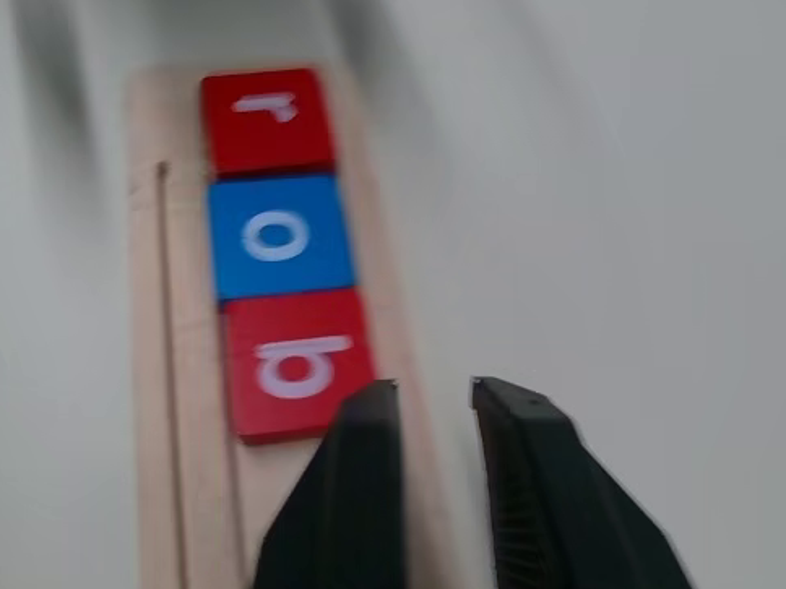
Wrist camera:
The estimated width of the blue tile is 2.7 cm.
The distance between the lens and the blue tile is 13.2 cm.
